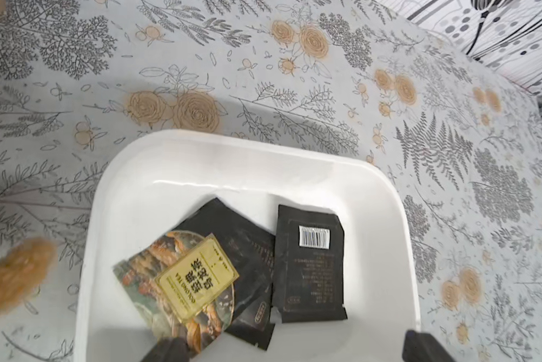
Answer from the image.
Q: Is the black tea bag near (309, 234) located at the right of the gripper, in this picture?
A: yes
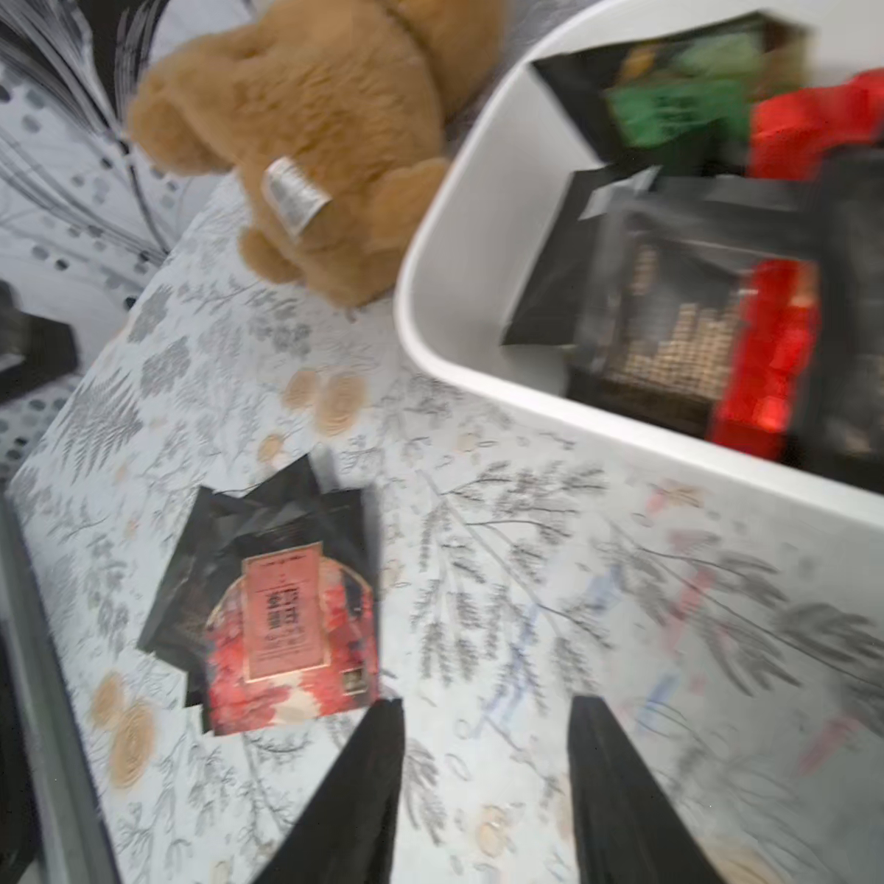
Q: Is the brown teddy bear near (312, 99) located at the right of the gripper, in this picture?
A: no
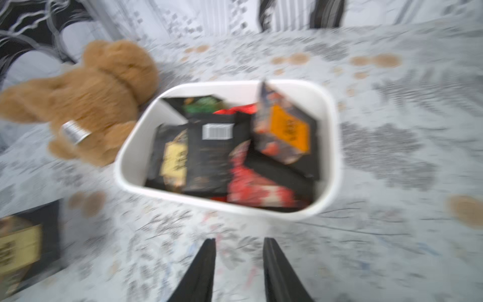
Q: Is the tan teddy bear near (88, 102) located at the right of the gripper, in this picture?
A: no
